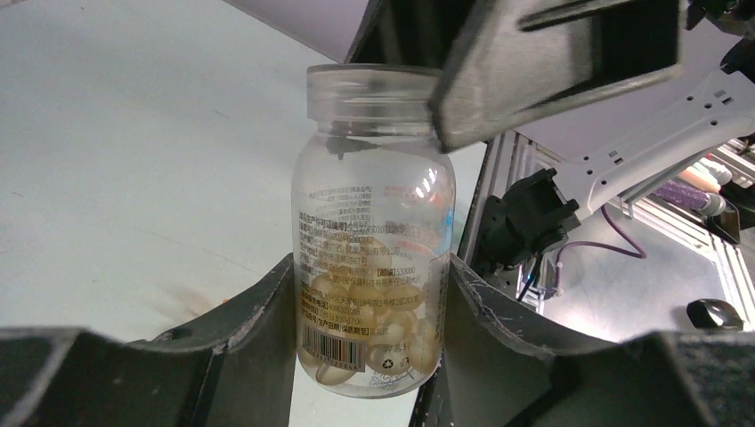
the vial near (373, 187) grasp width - 4.6 cm
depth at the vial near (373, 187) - 9.9 cm
